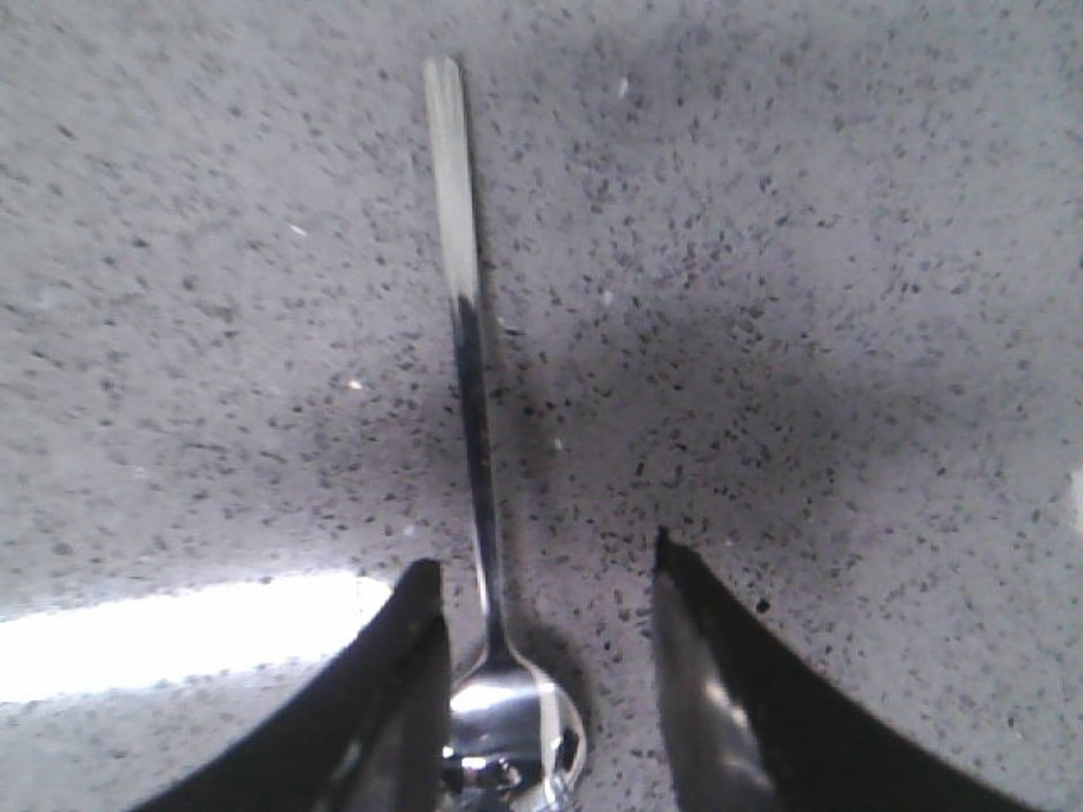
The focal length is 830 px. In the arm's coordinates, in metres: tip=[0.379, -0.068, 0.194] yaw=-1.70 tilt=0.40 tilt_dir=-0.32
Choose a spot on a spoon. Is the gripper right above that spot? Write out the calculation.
Spoon: pixel (516, 748)
Spot straight below the gripper: (525, 532)
Error right in the picture ≈ -0.002 m
Error up in the picture ≈ -0.051 m
Picture right, in the arm's axes = (cos(yaw), sin(yaw)) = (cos(-1.70), sin(-1.70)) = (-0.129, -0.992)
Picture up, in the arm's axes = (-sin(yaw), cos(yaw)) = (0.992, -0.129)
Move = error right × picture right + error up × picture up = -0.002 × (-0.129, -0.992) + (-0.051) × (0.992, -0.129) = (-0.050, 0.009) m
Target = tip + move = (0.379, -0.068) + (-0.050, 0.009) = (0.329, -0.059) m
Distance to move = √((-0.050)² + 0.009²) = 0.051 m
Lined up (within 0.02 m)? 0.051 ≥ 0.02, so no
